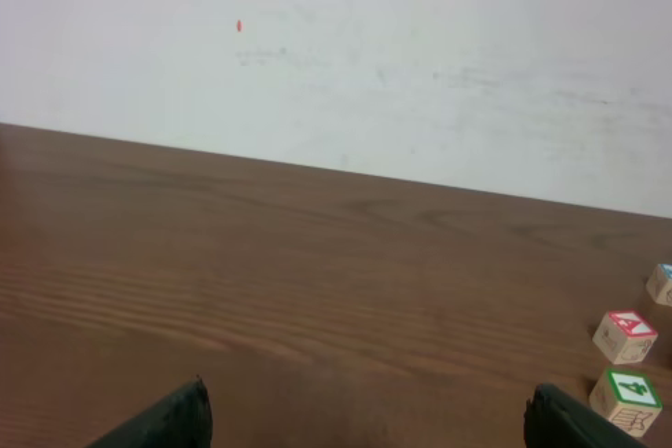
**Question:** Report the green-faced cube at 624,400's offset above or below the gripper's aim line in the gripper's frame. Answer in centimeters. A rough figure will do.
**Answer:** Down by 14 centimeters.

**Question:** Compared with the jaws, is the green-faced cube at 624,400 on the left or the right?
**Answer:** Right.

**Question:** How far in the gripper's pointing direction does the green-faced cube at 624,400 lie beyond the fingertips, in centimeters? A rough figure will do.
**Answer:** 14 centimeters.

